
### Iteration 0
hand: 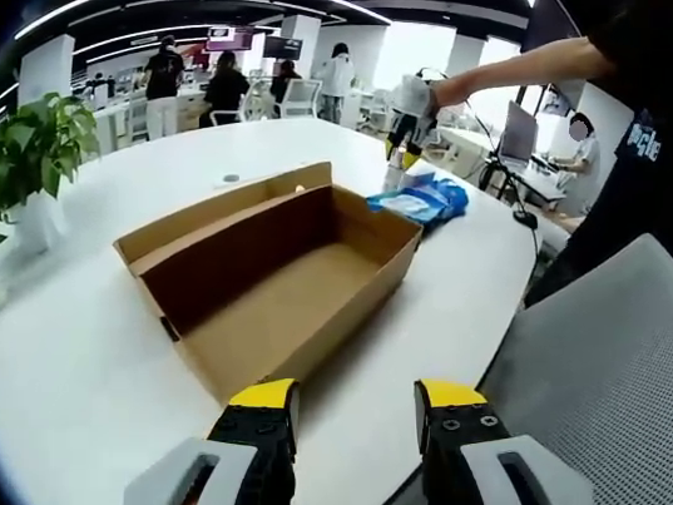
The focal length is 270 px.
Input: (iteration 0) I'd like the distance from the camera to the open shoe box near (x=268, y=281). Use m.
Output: The image puts the open shoe box near (x=268, y=281) at a depth of 0.329 m.
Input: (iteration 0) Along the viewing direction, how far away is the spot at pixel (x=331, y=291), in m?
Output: Along the camera's viewing axis, the spot at pixel (x=331, y=291) is 0.331 m out.

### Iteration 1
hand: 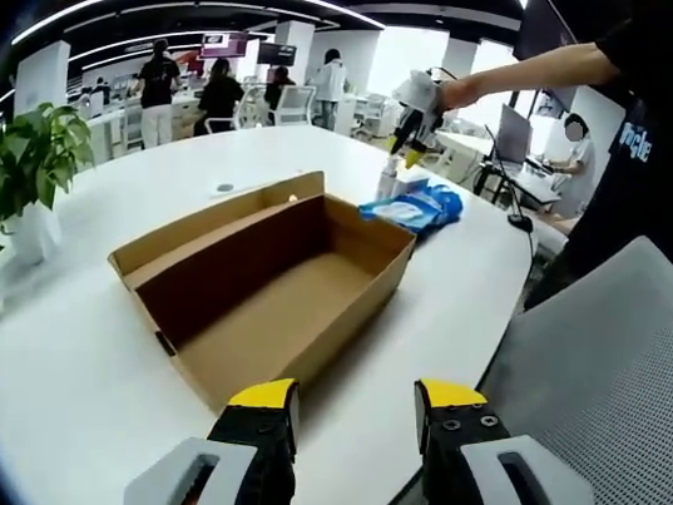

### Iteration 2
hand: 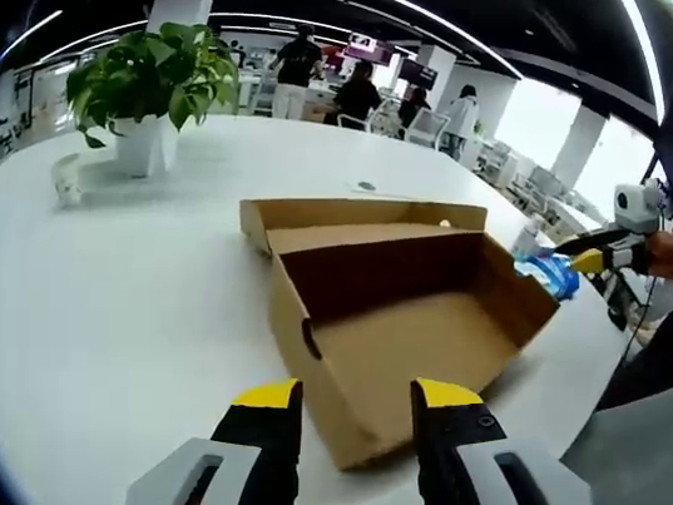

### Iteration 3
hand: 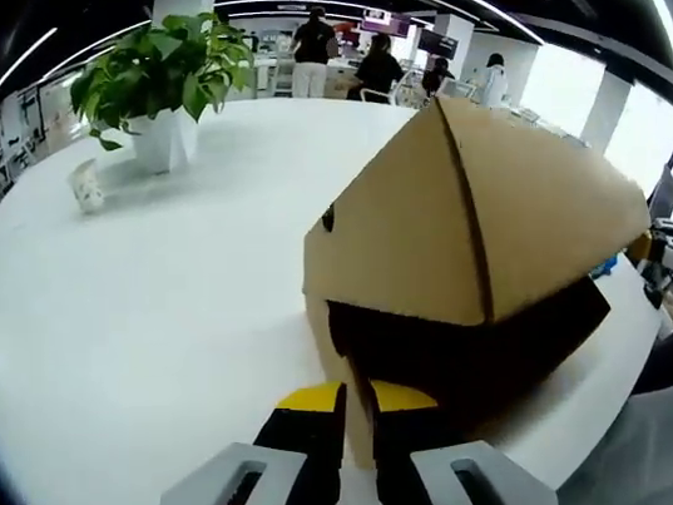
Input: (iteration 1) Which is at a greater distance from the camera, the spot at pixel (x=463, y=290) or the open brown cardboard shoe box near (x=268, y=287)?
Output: Of the spot at pixel (x=463, y=290) and the open brown cardboard shoe box near (x=268, y=287), the one sitting further away is the spot at pixel (x=463, y=290).
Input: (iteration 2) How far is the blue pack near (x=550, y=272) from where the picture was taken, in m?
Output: The blue pack near (x=550, y=272) is at a depth of 0.408 m.
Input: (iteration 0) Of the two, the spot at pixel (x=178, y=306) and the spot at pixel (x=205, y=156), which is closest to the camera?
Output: From the camera's viewpoint, the closer of the spot at pixel (x=178, y=306) and the spot at pixel (x=205, y=156) is the spot at pixel (x=178, y=306).
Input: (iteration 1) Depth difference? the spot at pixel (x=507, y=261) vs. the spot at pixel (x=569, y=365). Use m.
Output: Depth-wise, the spot at pixel (x=507, y=261) exceeds the spot at pixel (x=569, y=365) by 0.316 m.
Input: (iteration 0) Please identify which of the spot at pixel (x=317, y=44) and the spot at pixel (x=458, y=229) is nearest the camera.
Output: The nearer to the camera, of the spot at pixel (x=317, y=44) and the spot at pixel (x=458, y=229), is the spot at pixel (x=458, y=229).
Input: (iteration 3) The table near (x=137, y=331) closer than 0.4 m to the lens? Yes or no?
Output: Yes.
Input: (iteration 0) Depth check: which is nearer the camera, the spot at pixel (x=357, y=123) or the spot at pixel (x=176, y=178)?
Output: From the camera's viewpoint, the closer of the spot at pixel (x=357, y=123) and the spot at pixel (x=176, y=178) is the spot at pixel (x=176, y=178).
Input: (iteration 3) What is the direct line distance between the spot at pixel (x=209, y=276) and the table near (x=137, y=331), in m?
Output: Straight-line distance, the spot at pixel (x=209, y=276) to the table near (x=137, y=331): 0.103 m.
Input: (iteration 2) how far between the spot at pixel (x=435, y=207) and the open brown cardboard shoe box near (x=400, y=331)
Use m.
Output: distance from the spot at pixel (x=435, y=207) to the open brown cardboard shoe box near (x=400, y=331) is roughly 0.234 m
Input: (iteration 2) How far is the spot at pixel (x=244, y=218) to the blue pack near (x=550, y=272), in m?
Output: Measured point to point, the spot at pixel (x=244, y=218) and the blue pack near (x=550, y=272) are 0.559 m apart.
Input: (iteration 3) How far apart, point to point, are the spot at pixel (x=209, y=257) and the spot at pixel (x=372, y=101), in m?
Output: A string stretched from the spot at pixel (x=209, y=257) to the spot at pixel (x=372, y=101) would measure 2.606 m.
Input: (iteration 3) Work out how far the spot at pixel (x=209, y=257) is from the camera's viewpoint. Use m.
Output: The camera sees the spot at pixel (x=209, y=257) at a depth of 0.281 m.
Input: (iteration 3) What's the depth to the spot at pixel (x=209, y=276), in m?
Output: From where the picture was taken, the spot at pixel (x=209, y=276) is about 0.262 m away.
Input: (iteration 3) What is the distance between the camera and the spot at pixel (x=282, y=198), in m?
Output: Looking through the camera, the spot at pixel (x=282, y=198) is about 0.376 m away.
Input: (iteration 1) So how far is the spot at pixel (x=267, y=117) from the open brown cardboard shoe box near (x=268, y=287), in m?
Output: The segment joining the spot at pixel (x=267, y=117) and the open brown cardboard shoe box near (x=268, y=287) has a length of 3.227 m.
